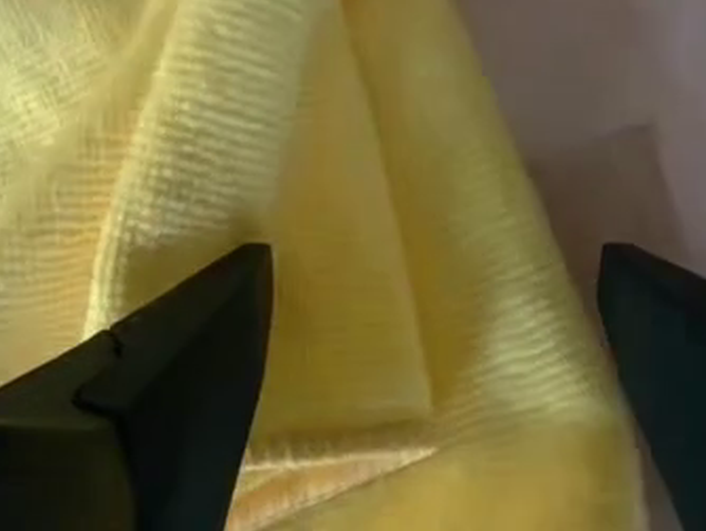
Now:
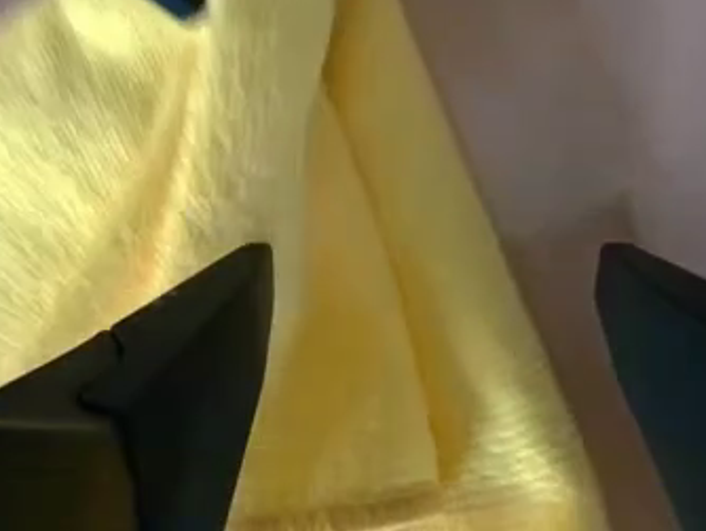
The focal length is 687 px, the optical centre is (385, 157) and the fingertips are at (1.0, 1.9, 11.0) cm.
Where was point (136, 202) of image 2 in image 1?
[108, 106]
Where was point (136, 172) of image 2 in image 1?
[110, 74]
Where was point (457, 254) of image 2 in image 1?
[475, 169]
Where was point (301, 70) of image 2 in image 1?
out of view
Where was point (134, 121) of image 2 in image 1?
[110, 18]
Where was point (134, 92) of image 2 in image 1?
out of view
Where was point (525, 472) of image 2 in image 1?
[545, 393]
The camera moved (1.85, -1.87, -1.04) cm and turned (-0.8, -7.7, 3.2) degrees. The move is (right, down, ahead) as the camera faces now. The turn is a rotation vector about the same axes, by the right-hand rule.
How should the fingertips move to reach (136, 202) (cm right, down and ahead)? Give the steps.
In image 1: (108, 106)
Lens distortion: small
Without the rotation = (108, 106) rotated by (0.8, 7.7, -3.2) degrees = (208, 111)
Disparity in y = 111 - 202 = -91 px
Pixels from centre = 111 - 157 = -46 px
Depth = (focal length × move down - pixels from centre × move ahead) / disparity = (687 × (-1.87) - (-46) × (-1.04)) / (-91) = (-1284.69 - 47.84) / (-91) = -1332.53 / (-91) = 14.6 cm
Right of the camera = (x - centre x) × depth / focal length = (136 - 385) × 14.6 / 687 = -5.3 cm
Down from the camera = (y - centre y) × depth / focal length = (202 - 157) × 14.6 / 687 = 1.0 cm
Offset = (right, down, depth) - fingertips = (-5.3, 1.0, 14.6) - (1.0, 1.9, 11.0) = (-6.3, -0.9, 3.6) cm
Between the fingers? no
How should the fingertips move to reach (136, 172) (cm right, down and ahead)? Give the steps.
In image 1: (110, 74)
Lens distortion: small
Without the rotation = (110, 74) rotated by (0.8, 7.7, -3.2) degrees = (208, 80)
Disparity in y = 80 - 172 = -92 px
Pixels from centre = 80 - 157 = -77 px
Depth = (focal length × move down - pixels from centre × move ahead) / disparity = (687 × (-1.87) - (-77) × (-1.04)) / (-92) = (-1284.69 - 80.08) / (-92) = -1364.77 / (-92) = 14.8 cm
Right of the camera = (x - centre x) × depth / focal length = (136 - 385) × 14.8 / 687 = -5.4 cm
Down from the camera = (y - centre y) × depth / focal length = (172 - 157) × 14.8 / 687 = 0.3 cm
Offset = (right, down, depth) - fingertips = (-5.4, 0.3, 14.8) - (1.0, 1.9, 11.0) = (-6.4, -1.6, 3.8) cm
Between the fingers? no
